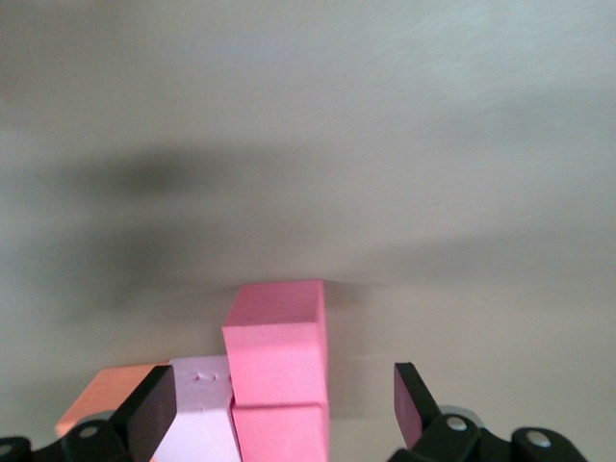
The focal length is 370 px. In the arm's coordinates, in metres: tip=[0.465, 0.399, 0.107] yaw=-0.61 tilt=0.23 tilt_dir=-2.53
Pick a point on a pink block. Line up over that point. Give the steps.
Pink block: pixel (274, 334)
Spot straight below the gripper: (306, 264)
Error right in the image ≈ -0.015 m
Error up in the image ≈ -0.018 m
Image right, in the arm's axes = (cos(yaw), sin(yaw)) = (cos(-0.61), sin(-0.61)) = (0.820, -0.573)
Image up, in the arm's axes = (-sin(yaw), cos(yaw)) = (0.573, 0.820)
Move = error right × image right + error up × image up = -0.015 × (0.820, -0.573) + (-0.018) × (0.573, 0.820) = (-0.023, -0.006) m
New position = tip + move = (0.465, 0.399) + (-0.023, -0.006) = (0.442, 0.393) m
Distance to move = √((-0.023)² + (-0.006)²) = 0.024 m
Lined up already (within 0.02 m)? 0.024 ≥ 0.02, so no
